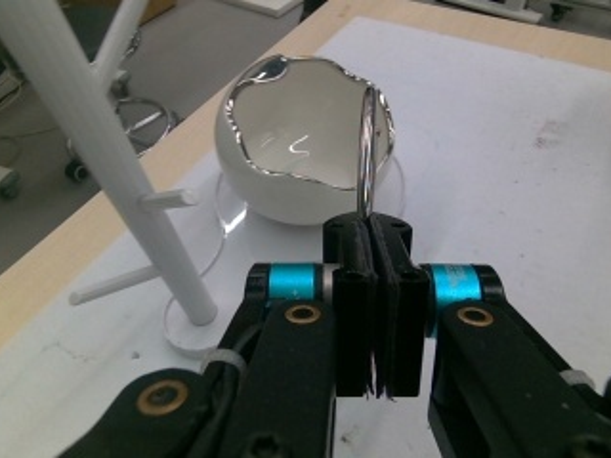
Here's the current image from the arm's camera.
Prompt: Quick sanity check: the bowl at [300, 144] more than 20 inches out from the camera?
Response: No.

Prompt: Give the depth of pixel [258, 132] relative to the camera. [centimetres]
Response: 31.6 centimetres.

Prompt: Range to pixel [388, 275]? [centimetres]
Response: 8.0 centimetres.

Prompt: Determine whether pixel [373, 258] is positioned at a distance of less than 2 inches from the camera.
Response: No.

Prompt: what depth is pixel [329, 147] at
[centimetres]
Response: 34.2 centimetres.

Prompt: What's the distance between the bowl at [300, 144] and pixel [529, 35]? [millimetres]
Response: 426 millimetres.

